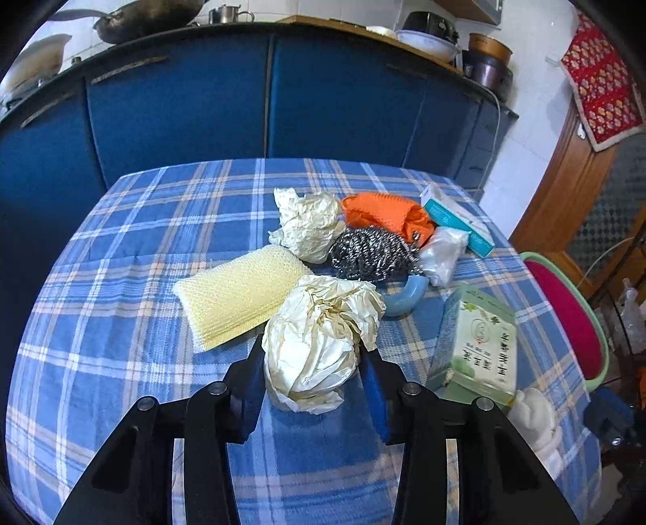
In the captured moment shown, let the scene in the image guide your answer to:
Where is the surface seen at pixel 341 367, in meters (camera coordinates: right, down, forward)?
(0.010, 0.036, 0.094)

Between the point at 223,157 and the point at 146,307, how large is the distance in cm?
43.8

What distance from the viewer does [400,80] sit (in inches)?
19.34

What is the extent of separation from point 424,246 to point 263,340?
0.147m

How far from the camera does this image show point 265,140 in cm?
49.4

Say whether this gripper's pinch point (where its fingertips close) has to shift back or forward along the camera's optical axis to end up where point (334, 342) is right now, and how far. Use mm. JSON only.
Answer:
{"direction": "back", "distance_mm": 35}

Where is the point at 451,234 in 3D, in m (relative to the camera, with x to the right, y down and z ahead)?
(0.122, -0.037, 0.201)

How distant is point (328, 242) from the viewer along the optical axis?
168mm

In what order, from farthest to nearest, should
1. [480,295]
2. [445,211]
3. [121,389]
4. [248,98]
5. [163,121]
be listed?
1. [248,98]
2. [163,121]
3. [445,211]
4. [480,295]
5. [121,389]

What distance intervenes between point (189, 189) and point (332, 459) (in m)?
0.301

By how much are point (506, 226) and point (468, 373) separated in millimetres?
1422

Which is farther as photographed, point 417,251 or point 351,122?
point 351,122

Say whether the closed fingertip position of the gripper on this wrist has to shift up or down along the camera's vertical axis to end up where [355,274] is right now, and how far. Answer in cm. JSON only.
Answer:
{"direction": "up", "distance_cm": 3.6}

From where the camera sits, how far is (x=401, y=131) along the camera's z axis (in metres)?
0.634

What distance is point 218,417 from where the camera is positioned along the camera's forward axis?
65 mm

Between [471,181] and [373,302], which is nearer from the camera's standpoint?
[373,302]

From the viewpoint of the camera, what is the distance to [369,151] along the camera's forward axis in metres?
0.642

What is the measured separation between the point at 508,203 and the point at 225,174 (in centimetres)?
141.1

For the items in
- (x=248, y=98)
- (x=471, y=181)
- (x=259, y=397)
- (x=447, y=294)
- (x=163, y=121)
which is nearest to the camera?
(x=259, y=397)

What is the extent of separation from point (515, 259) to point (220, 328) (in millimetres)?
326

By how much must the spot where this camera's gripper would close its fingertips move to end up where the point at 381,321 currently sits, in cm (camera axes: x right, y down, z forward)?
(4.5, -0.3, 3.5)

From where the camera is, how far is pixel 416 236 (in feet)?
0.581

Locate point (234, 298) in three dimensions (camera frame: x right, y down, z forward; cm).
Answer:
(-5.0, 1.3, 14.4)

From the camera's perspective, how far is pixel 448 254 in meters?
0.187

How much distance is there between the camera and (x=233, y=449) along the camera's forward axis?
10.2cm

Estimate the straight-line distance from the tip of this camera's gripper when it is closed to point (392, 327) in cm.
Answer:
6.2

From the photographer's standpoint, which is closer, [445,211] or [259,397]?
[259,397]
